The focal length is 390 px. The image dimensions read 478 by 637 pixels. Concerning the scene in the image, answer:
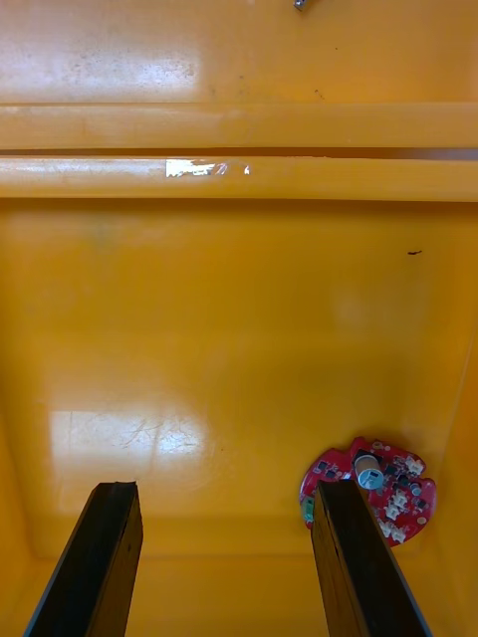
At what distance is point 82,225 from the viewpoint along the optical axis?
0.214 m

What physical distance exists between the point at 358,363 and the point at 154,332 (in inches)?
5.05

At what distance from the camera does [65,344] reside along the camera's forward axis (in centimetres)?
23.8

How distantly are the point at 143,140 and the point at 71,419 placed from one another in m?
0.191

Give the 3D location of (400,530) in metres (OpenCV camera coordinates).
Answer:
(0.121, 0.156, 0.272)

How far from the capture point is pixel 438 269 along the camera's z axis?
22.7cm

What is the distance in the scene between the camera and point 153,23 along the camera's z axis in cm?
18.4

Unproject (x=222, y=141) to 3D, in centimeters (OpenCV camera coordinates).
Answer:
(-0.3, -6.1, 14.2)

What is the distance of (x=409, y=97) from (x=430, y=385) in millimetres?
172

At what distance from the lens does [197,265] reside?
0.733ft

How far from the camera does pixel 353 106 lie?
13.8 cm

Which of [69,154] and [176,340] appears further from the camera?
[176,340]

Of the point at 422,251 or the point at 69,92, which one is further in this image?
the point at 422,251

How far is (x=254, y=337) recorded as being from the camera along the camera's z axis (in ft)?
0.785

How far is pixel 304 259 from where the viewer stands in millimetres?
224

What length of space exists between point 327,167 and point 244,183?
0.031 metres

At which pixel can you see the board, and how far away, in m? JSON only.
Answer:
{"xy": [377, 482], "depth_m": 0.246}

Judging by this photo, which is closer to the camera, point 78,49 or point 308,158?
point 308,158
